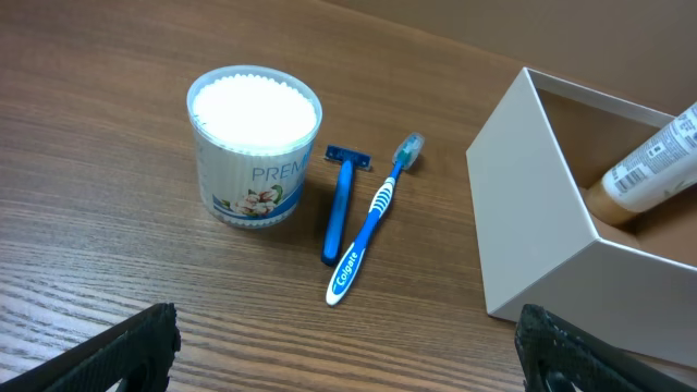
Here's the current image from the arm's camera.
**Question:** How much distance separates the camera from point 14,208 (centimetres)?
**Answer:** Roughly 21.6 cm.

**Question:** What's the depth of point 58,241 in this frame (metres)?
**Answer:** Roughly 0.210 m.

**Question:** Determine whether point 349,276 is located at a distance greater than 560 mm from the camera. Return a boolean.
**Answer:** False

